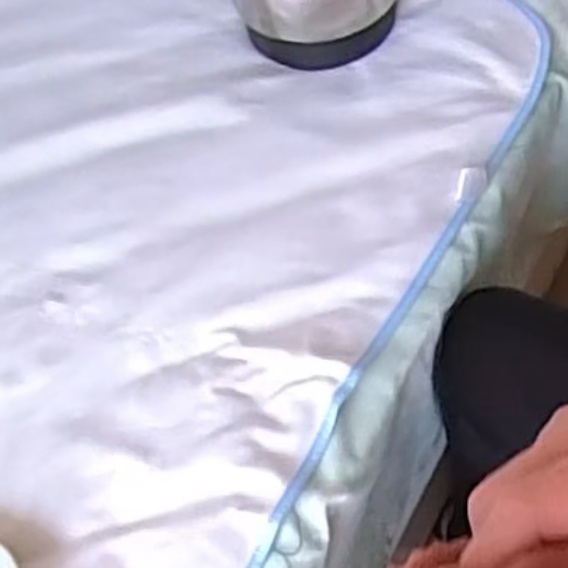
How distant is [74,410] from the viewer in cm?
60.8

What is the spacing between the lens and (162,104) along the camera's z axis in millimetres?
768

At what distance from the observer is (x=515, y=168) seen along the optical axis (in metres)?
0.744

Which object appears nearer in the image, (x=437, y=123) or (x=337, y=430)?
(x=337, y=430)

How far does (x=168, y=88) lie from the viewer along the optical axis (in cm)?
78.2

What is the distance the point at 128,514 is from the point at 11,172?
0.322 metres

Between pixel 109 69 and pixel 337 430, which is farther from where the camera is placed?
pixel 109 69

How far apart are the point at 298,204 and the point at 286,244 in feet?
0.119

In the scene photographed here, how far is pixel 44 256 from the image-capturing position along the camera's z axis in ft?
2.282

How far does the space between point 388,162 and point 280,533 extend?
12.22 inches

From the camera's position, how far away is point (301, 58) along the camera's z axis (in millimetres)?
777

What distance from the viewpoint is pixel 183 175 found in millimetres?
725

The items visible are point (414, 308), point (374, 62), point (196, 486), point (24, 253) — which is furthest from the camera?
point (374, 62)

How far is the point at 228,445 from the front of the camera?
1.895 ft

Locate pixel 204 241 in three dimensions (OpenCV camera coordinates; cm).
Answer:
(-5.7, -3.0, 68.1)

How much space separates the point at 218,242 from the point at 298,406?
156mm

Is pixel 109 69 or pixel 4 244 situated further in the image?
pixel 109 69

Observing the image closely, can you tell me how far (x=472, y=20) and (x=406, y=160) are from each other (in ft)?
0.564

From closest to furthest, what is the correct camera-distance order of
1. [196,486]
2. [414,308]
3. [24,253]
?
[196,486] < [414,308] < [24,253]

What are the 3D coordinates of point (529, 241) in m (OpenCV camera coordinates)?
(0.243, -0.041, 0.866)

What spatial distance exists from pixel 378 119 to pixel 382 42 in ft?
0.300

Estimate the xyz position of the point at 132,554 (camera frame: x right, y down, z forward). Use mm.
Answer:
(-93, 167, 542)

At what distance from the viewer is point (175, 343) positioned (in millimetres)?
634
